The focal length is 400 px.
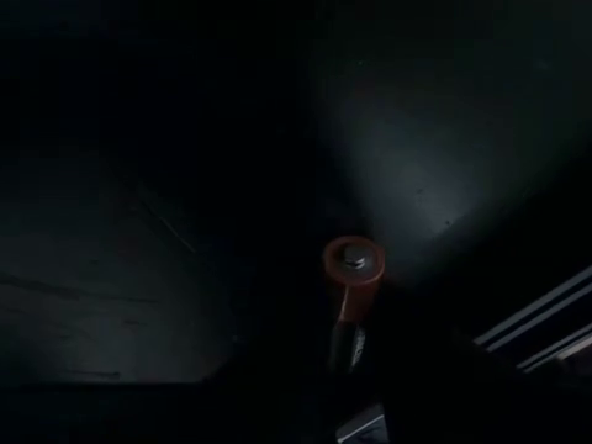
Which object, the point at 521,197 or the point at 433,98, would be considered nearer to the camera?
the point at 433,98

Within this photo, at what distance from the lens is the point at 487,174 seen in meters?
0.091

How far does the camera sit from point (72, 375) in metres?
0.112

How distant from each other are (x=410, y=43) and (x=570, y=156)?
2.21 inches

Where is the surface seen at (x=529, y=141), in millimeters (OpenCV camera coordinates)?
(51, -18, 86)

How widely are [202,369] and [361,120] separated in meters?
0.094

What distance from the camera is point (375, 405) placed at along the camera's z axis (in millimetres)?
144

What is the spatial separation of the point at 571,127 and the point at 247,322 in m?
0.094

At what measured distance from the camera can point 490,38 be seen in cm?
6.8

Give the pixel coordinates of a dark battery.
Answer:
(350, 296)

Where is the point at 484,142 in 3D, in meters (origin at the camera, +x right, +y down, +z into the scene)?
(0.040, -0.017, 0.084)

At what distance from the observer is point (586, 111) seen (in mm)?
85

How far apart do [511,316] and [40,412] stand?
0.144 m

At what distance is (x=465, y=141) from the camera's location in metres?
0.082

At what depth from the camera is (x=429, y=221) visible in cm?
9.7

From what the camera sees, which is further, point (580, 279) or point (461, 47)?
point (580, 279)

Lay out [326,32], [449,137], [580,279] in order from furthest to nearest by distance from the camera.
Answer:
[580,279] > [449,137] > [326,32]

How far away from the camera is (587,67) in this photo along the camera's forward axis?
0.255ft
